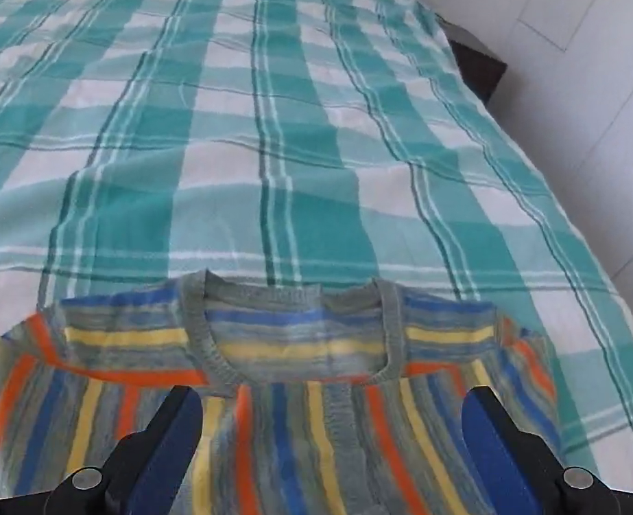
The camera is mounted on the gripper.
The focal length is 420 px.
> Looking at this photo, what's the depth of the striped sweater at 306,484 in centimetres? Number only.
23.6
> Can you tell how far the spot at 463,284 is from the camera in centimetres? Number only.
38.9
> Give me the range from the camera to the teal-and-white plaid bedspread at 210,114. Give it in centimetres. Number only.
48.2
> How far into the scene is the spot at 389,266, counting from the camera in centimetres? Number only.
37.4
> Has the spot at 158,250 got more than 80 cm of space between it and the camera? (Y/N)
N.
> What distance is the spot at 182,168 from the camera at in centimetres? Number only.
37.1
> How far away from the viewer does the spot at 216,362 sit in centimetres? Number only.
27.2
